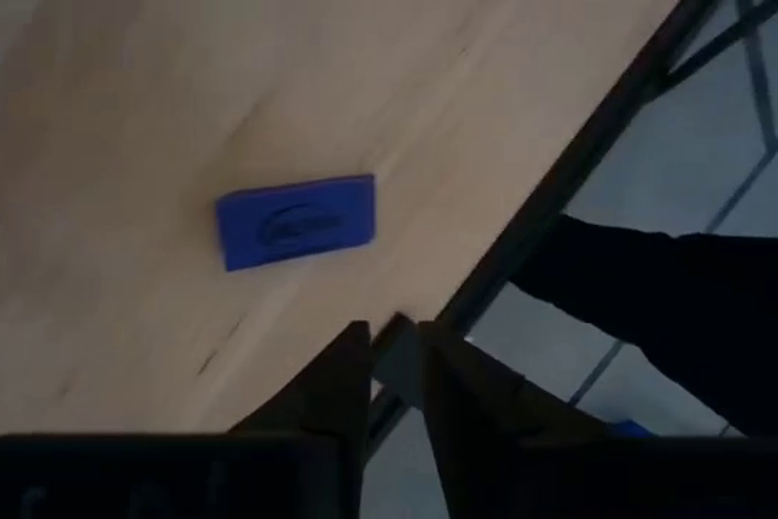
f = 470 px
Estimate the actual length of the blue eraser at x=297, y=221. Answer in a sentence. I'd say 4.8 centimetres.
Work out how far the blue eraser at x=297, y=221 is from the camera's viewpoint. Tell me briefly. Maybe 13.6 centimetres.
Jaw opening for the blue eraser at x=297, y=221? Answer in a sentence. My estimate is 2.2 centimetres.
